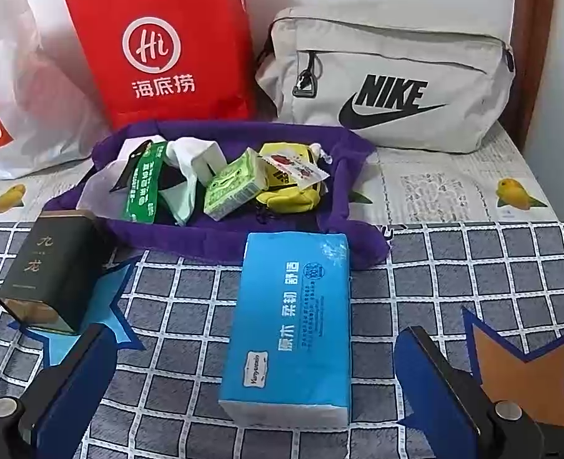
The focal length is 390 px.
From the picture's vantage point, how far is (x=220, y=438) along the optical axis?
0.868 ft

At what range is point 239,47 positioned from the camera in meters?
0.48

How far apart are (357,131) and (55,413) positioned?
0.48 meters

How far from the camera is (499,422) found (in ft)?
0.22

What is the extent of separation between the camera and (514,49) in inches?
21.76

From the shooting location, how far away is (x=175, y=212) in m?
0.43

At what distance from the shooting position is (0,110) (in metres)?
0.42

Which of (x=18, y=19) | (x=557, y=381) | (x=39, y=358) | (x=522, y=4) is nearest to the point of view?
(x=557, y=381)

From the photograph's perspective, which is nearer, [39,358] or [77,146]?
[39,358]

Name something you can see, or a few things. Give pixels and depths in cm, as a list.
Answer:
- blue soft tissue pack (292, 324): 27.1 cm
- orange star (523, 374): 27.3 cm

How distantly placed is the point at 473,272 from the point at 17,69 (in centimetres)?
61.2

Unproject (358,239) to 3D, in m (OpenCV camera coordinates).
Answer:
(0.075, 0.010, 0.370)

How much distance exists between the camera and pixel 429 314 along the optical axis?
32.9 cm

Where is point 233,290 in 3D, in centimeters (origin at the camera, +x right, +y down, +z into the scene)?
(-4.7, 5.9, 36.8)

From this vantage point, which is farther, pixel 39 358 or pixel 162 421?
pixel 39 358

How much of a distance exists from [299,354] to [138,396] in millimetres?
149

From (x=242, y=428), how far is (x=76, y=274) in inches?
8.51

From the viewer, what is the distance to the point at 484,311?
32.4 centimetres
